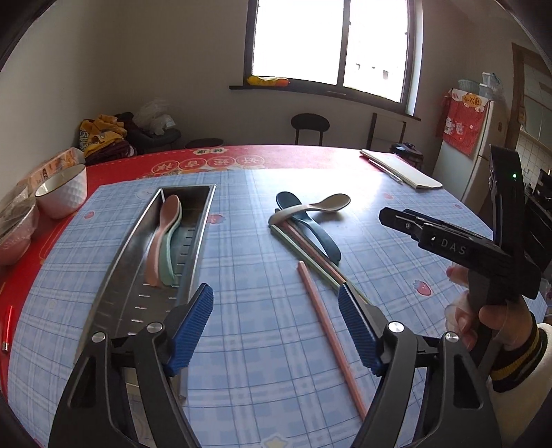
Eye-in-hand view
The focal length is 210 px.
[request] the depth at the spot at 154,289?
[reply] The distance from the camera to the spot at 154,289 is 19.7 centimetres.
[request] farther from camera: the spot at 309,240 or the spot at 396,127?
[reply] Depth comparison of the spot at 309,240 and the spot at 396,127: the farther is the spot at 396,127.
[request] Give me the depth of the spot at 313,83.
[reply] Looking through the camera, the spot at 313,83 is about 120.6 centimetres away.
[request] camera to the spot at 300,64 distance pls
[reply] The spot at 300,64 is at a depth of 112.9 centimetres.
[request] I need to know which is nearer the camera, the spot at 224,298 or the spot at 318,395.
[reply] The spot at 224,298 and the spot at 318,395 differ in depth, and the closer of them is the spot at 318,395.
[request] What's the 3D distance the spot at 313,83 to the spot at 154,289?
[reply] Measured in 3D, the distance from the spot at 313,83 to the spot at 154,289 is 153.0 centimetres.
